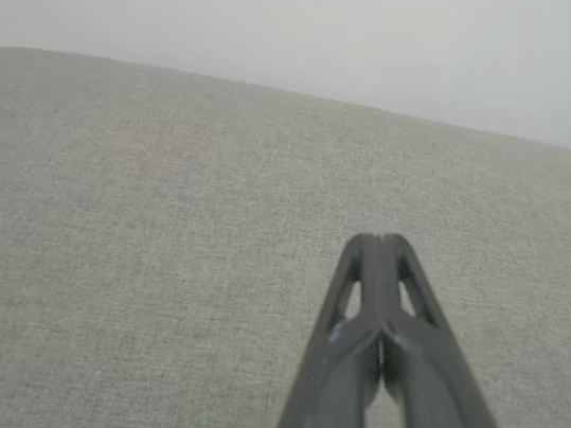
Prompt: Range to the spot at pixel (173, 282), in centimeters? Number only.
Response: 27.9

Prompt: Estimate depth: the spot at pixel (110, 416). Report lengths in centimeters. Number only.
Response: 22.4

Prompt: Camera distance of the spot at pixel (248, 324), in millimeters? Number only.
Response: 261

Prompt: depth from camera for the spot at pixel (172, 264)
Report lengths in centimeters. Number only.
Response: 28.8

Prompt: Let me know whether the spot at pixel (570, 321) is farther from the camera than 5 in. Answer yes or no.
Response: yes

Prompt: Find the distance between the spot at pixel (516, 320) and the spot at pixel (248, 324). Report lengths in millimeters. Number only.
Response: 145

